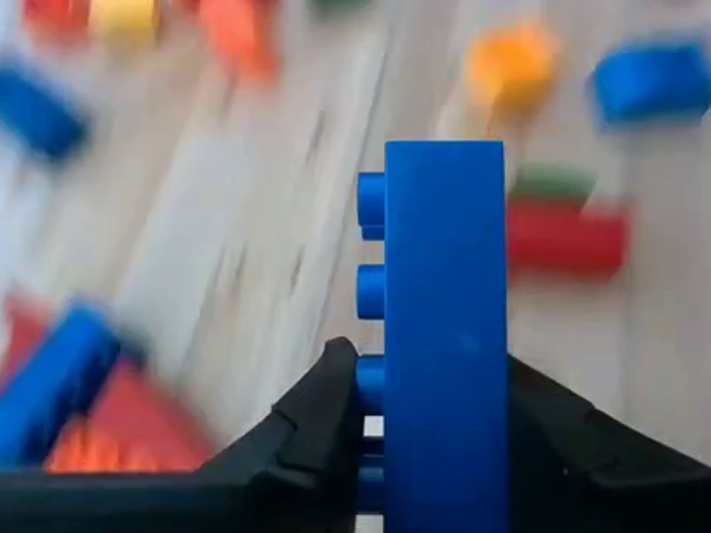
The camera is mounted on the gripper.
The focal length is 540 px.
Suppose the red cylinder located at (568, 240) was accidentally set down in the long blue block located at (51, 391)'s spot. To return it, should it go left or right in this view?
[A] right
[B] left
[A] right

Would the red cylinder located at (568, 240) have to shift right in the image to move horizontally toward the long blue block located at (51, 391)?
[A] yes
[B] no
[B] no

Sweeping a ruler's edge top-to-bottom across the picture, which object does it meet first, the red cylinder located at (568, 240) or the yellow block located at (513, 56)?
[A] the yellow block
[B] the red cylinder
[A] the yellow block

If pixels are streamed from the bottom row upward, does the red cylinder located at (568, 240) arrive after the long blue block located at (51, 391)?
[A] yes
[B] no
[A] yes

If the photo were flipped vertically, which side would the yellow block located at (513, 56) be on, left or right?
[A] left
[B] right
[B] right

